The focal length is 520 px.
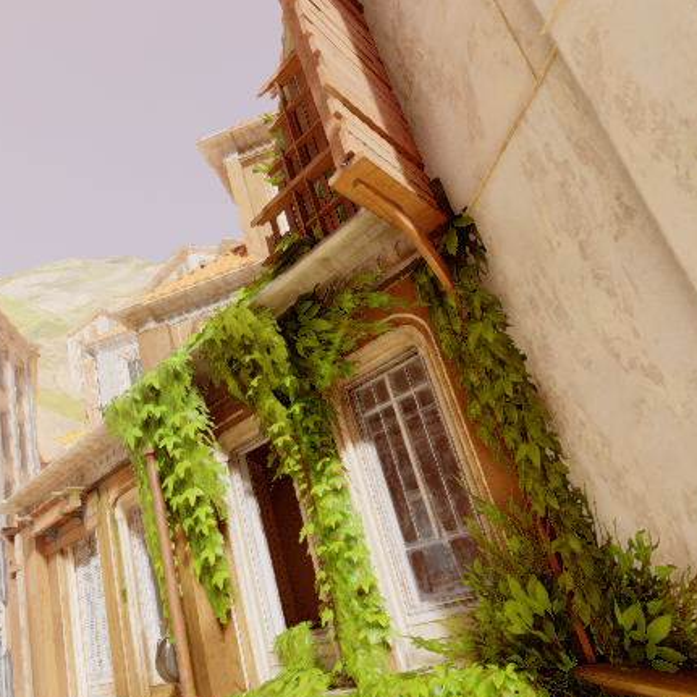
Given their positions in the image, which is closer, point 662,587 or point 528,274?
point 662,587

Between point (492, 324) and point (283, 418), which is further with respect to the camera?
point (283, 418)

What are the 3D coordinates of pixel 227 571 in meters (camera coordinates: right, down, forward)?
(-1.58, 2.91, 6.36)

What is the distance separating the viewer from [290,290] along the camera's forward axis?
618 cm

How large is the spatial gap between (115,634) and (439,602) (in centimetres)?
620

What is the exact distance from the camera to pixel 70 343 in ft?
181

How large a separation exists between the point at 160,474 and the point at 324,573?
9.95 ft

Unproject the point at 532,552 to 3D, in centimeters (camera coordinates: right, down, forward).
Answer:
(156, 175, 430)

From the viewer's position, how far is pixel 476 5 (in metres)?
4.50

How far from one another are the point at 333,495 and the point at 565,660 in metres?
2.72

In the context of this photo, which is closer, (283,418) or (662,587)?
(662,587)

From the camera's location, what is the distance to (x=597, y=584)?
3700mm

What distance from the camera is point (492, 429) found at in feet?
15.2

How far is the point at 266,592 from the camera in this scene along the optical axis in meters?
6.57

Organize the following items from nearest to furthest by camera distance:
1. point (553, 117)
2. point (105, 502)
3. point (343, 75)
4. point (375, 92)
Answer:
point (553, 117)
point (343, 75)
point (375, 92)
point (105, 502)

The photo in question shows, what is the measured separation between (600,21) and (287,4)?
129 inches

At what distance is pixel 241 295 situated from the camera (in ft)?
20.8

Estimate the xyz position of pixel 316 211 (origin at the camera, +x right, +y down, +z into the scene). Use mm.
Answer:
(-401, -1580, 6352)

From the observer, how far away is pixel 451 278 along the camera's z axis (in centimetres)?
504

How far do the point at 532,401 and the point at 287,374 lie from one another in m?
3.06

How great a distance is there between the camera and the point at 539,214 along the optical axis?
405 centimetres

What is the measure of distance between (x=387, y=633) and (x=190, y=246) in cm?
5213

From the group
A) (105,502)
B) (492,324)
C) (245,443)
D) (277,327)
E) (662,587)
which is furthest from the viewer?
(105,502)
